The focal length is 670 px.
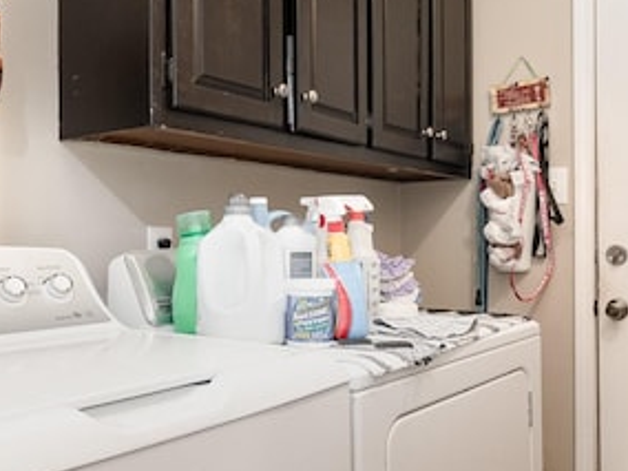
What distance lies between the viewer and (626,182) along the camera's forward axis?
93.6 inches

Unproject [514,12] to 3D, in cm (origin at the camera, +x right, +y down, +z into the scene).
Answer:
(76, -85, 259)

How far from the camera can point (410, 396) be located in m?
1.17

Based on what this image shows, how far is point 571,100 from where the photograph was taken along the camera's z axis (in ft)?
8.03

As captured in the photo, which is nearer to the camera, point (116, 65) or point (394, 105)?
point (116, 65)

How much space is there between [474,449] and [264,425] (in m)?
0.68

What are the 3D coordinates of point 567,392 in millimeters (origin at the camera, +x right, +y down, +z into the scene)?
(923, 576, 2473)

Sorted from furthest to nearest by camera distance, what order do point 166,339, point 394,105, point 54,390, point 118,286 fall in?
point 394,105 → point 118,286 → point 166,339 → point 54,390

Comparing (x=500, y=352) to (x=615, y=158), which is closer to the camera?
(x=500, y=352)

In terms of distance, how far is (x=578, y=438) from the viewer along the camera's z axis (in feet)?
7.99

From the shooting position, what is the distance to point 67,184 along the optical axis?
1.48m

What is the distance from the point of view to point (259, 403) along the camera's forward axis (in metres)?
0.84

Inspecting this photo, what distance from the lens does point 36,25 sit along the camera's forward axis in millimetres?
1429

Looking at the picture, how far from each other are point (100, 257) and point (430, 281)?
1572 mm

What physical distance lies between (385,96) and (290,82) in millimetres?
481

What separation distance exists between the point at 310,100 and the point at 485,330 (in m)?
0.69

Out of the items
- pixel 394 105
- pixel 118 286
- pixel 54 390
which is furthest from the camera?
pixel 394 105

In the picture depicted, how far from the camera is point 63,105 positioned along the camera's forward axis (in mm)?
1457

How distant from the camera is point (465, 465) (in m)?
1.33

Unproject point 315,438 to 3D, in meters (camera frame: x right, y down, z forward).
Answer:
(0.00, 0.29, 0.94)

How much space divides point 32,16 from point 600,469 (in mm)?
2311

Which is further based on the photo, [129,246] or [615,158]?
[615,158]

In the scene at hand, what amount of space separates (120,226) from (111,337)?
17.5 inches
